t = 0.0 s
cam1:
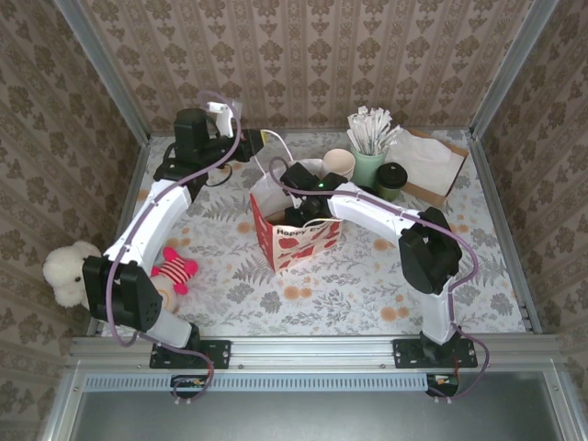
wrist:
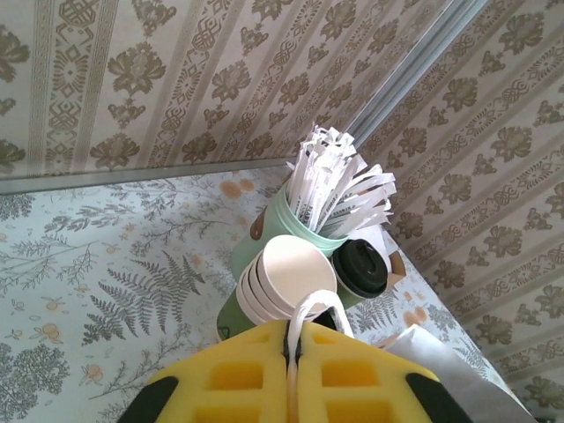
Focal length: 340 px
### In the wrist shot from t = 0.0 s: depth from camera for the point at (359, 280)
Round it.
about 0.44 m

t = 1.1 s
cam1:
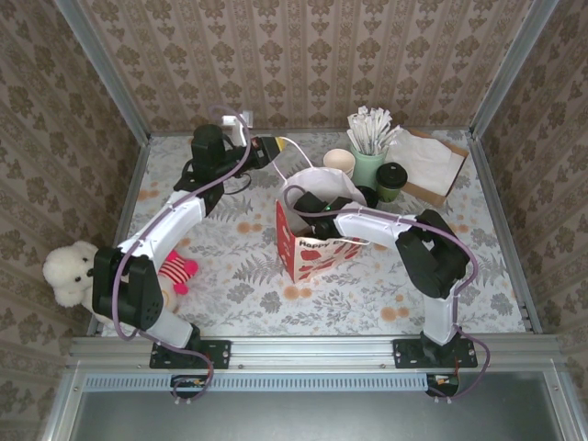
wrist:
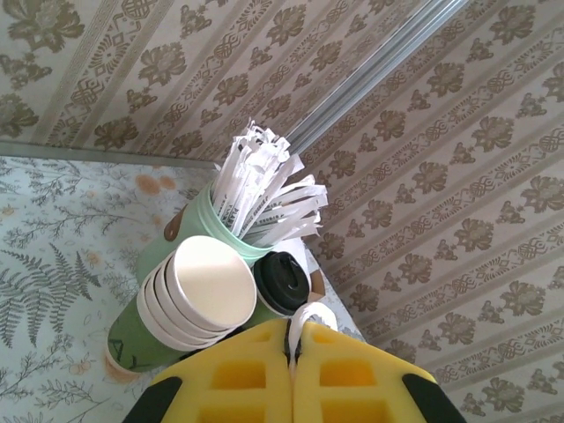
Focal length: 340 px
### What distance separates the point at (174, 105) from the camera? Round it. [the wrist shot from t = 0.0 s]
about 0.48 m

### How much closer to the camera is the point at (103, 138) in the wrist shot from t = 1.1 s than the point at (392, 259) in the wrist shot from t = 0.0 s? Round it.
0.14 m

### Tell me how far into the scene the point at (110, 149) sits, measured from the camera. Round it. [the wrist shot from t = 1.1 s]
about 0.54 m

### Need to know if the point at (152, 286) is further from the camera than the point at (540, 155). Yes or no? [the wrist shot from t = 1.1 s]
no

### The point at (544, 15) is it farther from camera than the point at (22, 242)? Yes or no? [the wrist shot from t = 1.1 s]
yes

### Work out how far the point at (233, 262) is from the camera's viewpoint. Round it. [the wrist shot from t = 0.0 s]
about 0.50 m

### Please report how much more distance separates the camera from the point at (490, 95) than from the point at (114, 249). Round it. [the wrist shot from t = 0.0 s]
about 0.24 m

